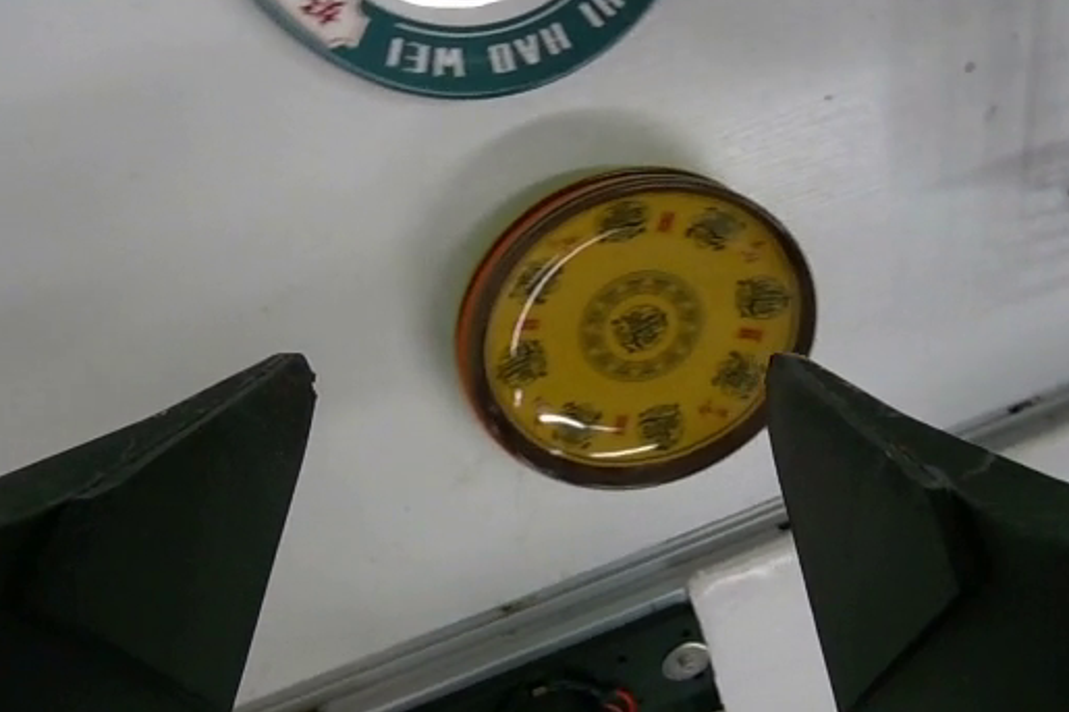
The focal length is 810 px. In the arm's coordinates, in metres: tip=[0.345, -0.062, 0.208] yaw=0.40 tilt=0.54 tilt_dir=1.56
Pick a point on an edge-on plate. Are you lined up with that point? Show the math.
Edge-on plate: at (513, 55)
Going straight down, the gripper lands at: (437, 141)
Error right in the picture: about 0.030 m
Error up in the picture: about 0.034 m
Picture right, in the arm's axes = (cos(yaw), sin(yaw)) = (cos(0.40), sin(0.40)) = (0.921, 0.389)
Picture up, in the arm's axes = (-sin(yaw), cos(yaw)) = (-0.389, 0.921)
Move = error right * picture right + error up * picture up = 0.030 * (0.921, 0.389) + 0.034 * (-0.389, 0.921) = (0.014, 0.043) m
Goal = tip + move = (0.345, -0.062) + (0.014, 0.043) = (0.359, -0.019) m
Distance to move = sqrt(0.014^2 + 0.043^2) = 0.045 m
Lined up (within 0.02 m)? 0.045 >= 0.02, so no
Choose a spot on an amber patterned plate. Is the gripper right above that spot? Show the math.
Amber patterned plate: at (629, 312)
Going straight down, the gripper lands at: (437, 141)
Error right in the picture: about 0.074 m
Error up in the picture: about -0.074 m
Picture right, in the arm's axes = (cos(yaw), sin(yaw)) = (cos(0.40), sin(0.40)) = (0.921, 0.389)
Picture up, in the arm's axes = (-sin(yaw), cos(yaw)) = (-0.389, 0.921)
Move = error right * picture right + error up * picture up = 0.074 * (0.921, 0.389) + (-0.074) * (-0.389, 0.921) = (0.097, -0.039) m
Goal = tip + move = (0.345, -0.062) + (0.097, -0.039) = (0.442, -0.101) m
Distance to move = sqrt(0.097^2 + (-0.039)^2) = 0.105 m
Lined up (within 0.02 m)? 0.105 >= 0.02, so no
